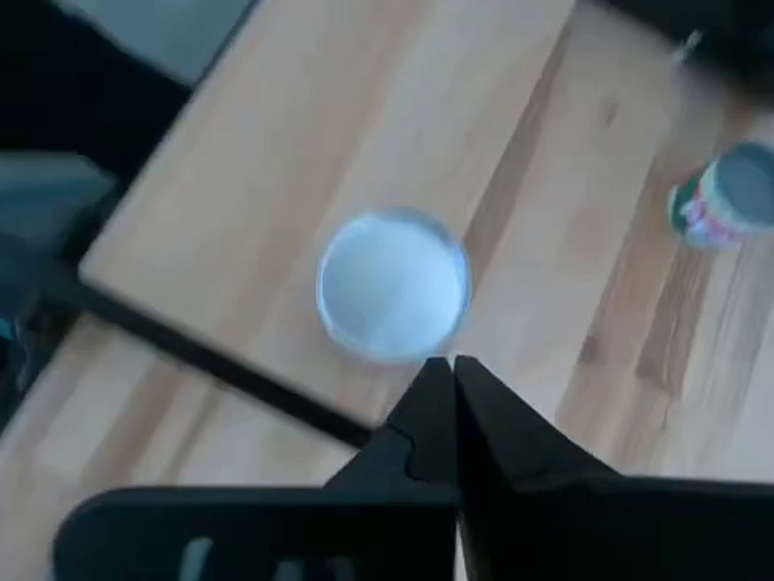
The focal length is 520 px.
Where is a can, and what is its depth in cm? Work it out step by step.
Position in the image: (732, 202)
Endpoints: (709, 165), (755, 233)
Apparent size = sqrt((755 - 709)^2 + (233 - 165)^2) = 82 px
Actual size: about 5.6 cm
Depth = focal length * actual size / apparent size = 520 * 5.6 / 82 = 35.5 cm
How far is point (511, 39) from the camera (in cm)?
36.5
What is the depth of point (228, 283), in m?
0.308
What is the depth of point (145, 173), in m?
0.313
